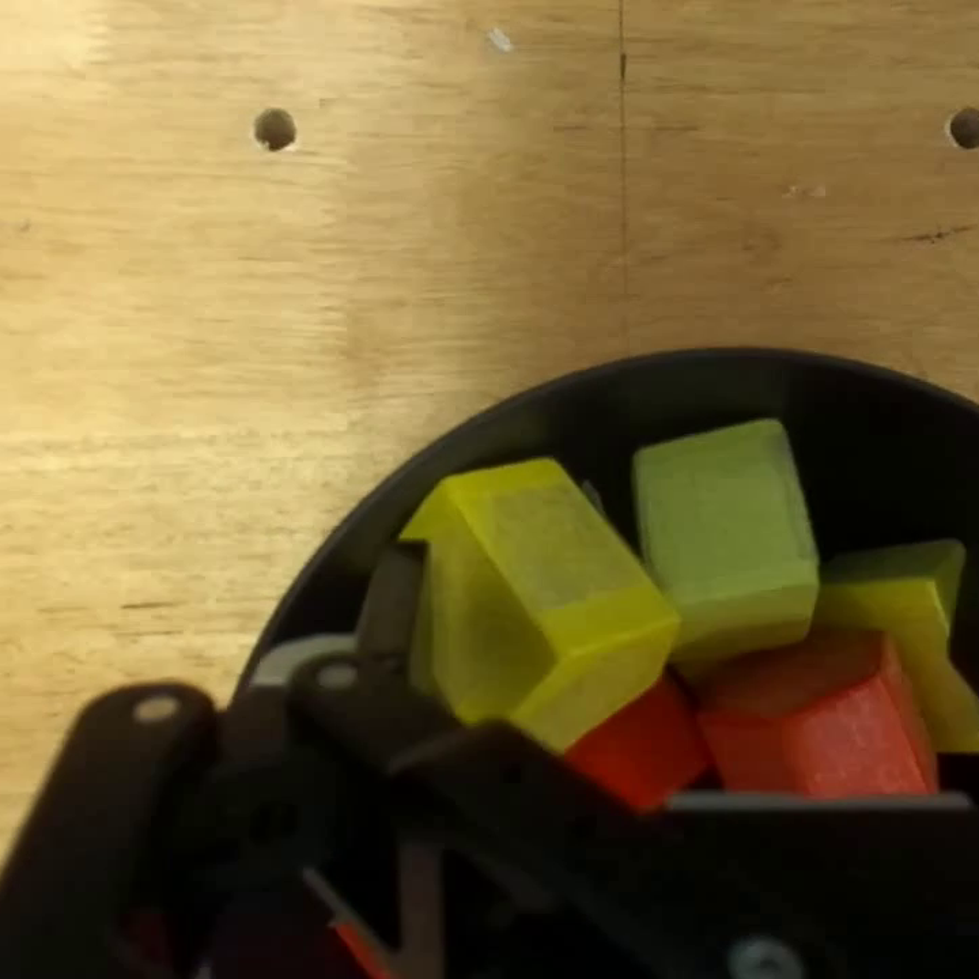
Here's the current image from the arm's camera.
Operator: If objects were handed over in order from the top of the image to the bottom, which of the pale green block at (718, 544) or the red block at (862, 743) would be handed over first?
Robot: the pale green block
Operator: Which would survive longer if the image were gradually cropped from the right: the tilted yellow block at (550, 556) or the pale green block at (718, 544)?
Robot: the tilted yellow block
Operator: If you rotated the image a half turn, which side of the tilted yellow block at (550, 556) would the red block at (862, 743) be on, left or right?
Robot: left
